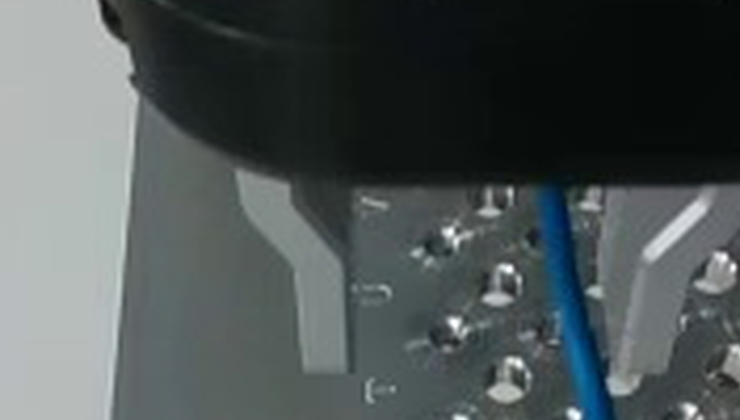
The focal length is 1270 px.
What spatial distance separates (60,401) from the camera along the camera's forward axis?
9.31 inches

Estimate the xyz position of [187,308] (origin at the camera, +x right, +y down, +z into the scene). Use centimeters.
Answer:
(-3.5, 1.9, 24.3)

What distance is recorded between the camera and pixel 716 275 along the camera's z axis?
239 mm

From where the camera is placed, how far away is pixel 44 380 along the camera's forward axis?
9.42 inches

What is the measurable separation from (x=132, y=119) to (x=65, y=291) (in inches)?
1.70

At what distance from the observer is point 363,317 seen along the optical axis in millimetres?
239

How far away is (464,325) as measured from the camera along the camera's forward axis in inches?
9.32

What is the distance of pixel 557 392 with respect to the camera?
0.23 meters

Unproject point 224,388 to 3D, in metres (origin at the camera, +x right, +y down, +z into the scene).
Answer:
(-0.027, 0.033, 0.233)

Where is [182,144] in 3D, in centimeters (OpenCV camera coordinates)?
(-3.9, -1.3, 26.5)

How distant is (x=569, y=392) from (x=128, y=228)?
93 millimetres

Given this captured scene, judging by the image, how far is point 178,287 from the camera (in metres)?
0.25

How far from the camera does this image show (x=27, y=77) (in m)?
0.28

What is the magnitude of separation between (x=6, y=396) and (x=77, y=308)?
0.02 meters

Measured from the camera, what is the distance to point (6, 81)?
11.14 inches
